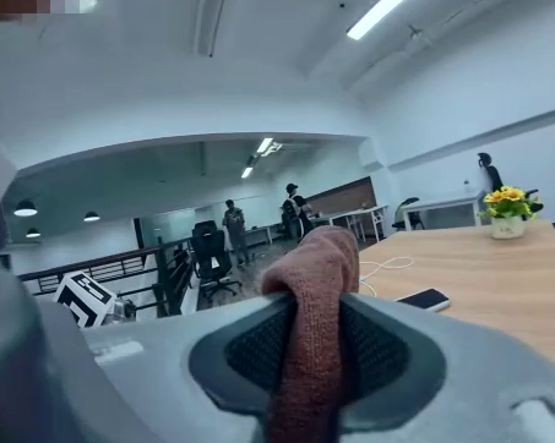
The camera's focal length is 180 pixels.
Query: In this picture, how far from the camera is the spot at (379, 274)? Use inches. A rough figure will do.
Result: Approximately 21 in
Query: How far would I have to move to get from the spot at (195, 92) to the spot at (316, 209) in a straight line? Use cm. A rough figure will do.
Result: Approximately 435 cm
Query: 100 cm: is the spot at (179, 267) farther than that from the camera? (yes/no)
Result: Yes
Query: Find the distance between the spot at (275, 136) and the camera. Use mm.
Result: Approximately 2460 mm
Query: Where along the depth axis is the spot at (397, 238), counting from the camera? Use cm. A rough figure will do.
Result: Approximately 87 cm
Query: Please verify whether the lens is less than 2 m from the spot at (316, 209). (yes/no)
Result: No
